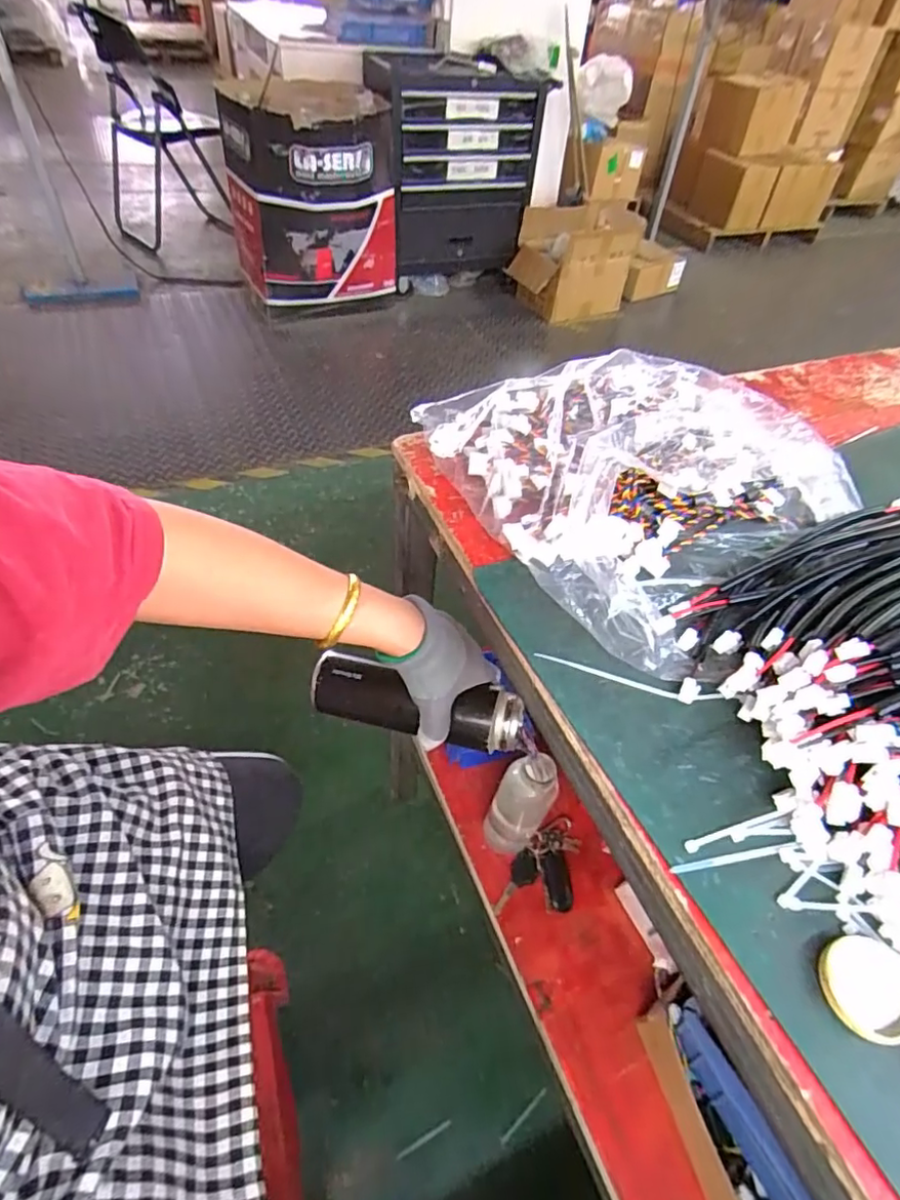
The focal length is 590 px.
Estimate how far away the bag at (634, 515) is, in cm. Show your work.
Edge pixels: (421, 403), (686, 677)
True size ≈ 31.6 cm
Size in pixels = sqrt((686 - 421)^2 + (677 - 403)^2) = 381 px
Depth = focal length * true size / size in pixels = 590 * 31.6 / 381 = 48.9 cm
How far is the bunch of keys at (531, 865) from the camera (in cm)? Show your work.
Edge pixels: (563, 815), (563, 913)
True size ≈ 11.7 cm
Size in pixels = 913 - 815 = 98 px
Depth = focal length * true size / size in pixels = 590 * 11.7 / 98 = 70.4 cm
